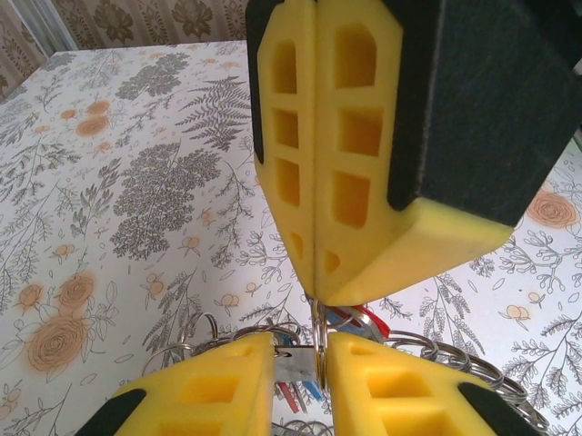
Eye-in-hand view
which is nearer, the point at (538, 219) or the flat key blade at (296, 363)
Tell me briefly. That's the flat key blade at (296, 363).
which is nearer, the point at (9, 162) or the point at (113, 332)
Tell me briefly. That's the point at (113, 332).
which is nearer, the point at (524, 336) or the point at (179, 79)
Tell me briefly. That's the point at (524, 336).
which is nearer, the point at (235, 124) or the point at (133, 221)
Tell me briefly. That's the point at (133, 221).
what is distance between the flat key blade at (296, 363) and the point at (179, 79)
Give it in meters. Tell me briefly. Estimated: 0.478 m.
